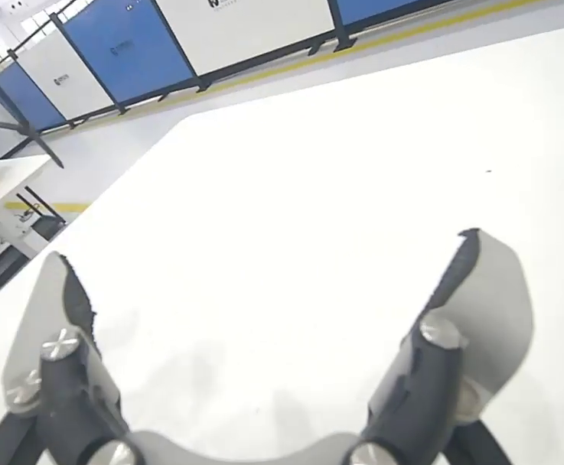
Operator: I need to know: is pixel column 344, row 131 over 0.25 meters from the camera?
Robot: Yep.
